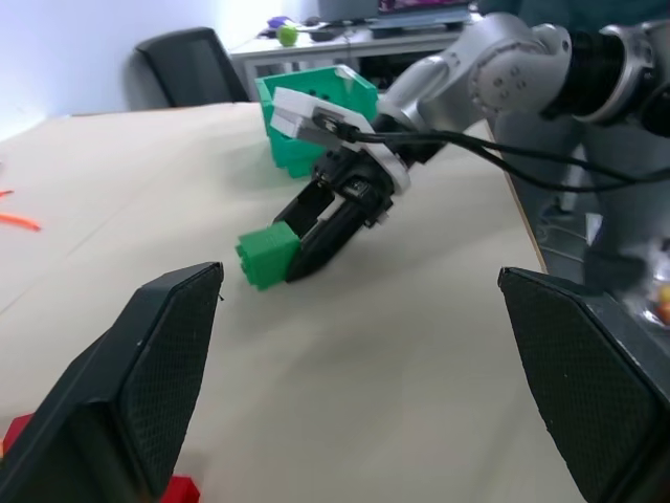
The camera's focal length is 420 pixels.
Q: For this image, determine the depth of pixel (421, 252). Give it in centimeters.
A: 32.4 cm or so.
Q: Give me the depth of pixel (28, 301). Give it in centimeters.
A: Approximately 32.9 cm.
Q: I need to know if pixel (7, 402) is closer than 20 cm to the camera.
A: No.
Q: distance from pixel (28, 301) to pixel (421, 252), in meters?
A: I'd say 0.318 m.
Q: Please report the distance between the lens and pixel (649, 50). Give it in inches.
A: It's about 10.8 in away.
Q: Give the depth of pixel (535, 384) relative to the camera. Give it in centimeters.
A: Close to 8.5 cm.
